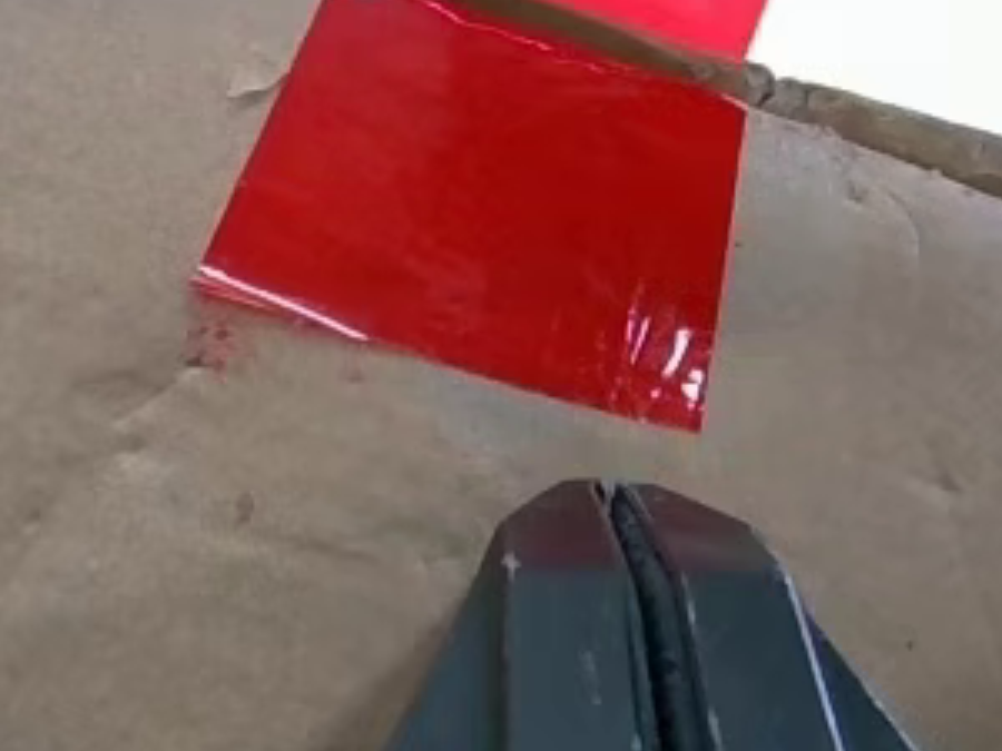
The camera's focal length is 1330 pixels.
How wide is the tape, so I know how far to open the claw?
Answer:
4.5cm
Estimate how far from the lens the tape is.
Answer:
12.3cm
